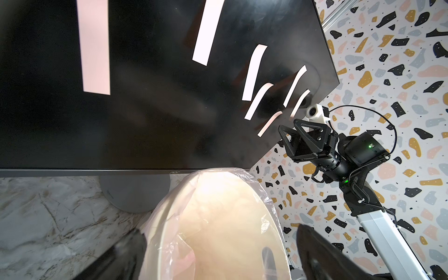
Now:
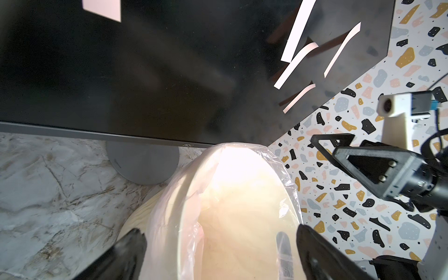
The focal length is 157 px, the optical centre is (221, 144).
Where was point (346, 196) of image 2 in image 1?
[334, 207]
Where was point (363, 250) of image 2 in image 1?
[359, 261]
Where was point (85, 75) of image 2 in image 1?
[83, 126]
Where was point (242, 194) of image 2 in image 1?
[228, 214]
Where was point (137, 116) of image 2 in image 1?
[126, 152]
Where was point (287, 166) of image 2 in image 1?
[277, 182]
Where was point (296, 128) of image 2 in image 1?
[281, 145]
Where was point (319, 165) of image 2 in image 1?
[306, 179]
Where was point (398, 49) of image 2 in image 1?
[357, 72]
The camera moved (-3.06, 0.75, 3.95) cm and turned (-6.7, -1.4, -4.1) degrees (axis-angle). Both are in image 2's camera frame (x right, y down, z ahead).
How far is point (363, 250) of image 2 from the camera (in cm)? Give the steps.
In image 1: (359, 261)
Lens distortion: small, but non-square pixels can throw off triangulation
Estimated depth: about 62.1 cm
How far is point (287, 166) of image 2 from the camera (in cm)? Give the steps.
In image 1: (277, 182)
Lens distortion: small
Corrected for the turn = (277, 182) rotated by (6.7, 1.4, 4.1) degrees = (278, 167)
Parallax in x = 278 - 287 = -9 px, too small to triangulate
Estimated depth: about 80.7 cm
